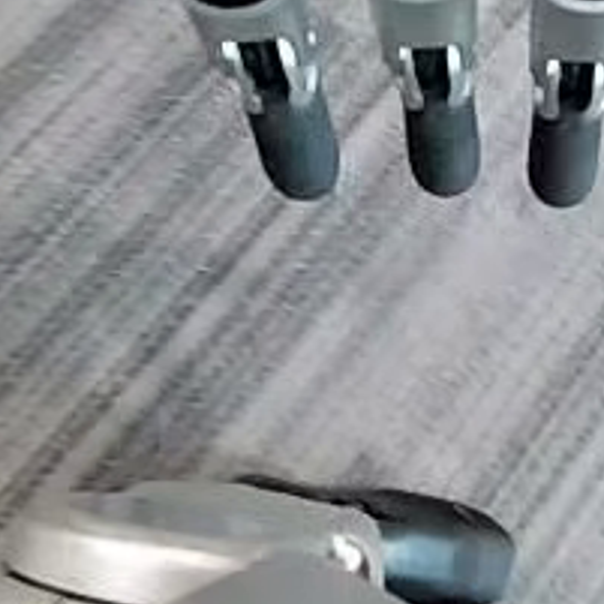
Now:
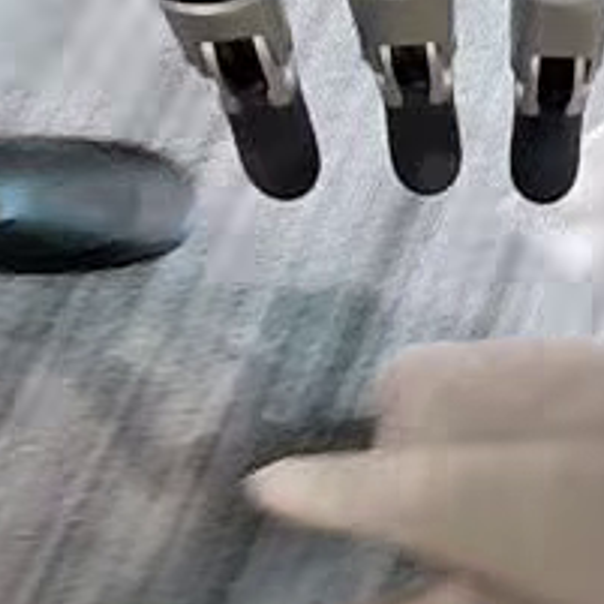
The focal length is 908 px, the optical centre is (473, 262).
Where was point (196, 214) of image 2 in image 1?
[515, 572]
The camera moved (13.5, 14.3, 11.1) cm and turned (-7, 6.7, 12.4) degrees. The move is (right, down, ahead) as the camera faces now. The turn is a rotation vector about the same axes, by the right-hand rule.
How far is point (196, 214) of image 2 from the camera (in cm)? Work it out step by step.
Same point in image 1: (515, 572)
Lens distortion: small
Without the rotation = (515, 572) rotated by (7, -6.7, -12.4) degrees = (461, 448)
Shift in x = 461 - 196 = 265 px
Pixels from centre = 461 - 473 = -12 px
Depth = (focal length * move right - pixels from centre * move ahead) / shift = (908 * 13.5 - (-12) * 11.1) / 265 = (12258 - (-133.2)) / 265 = 12391.2 / 265 = 46.8 cm
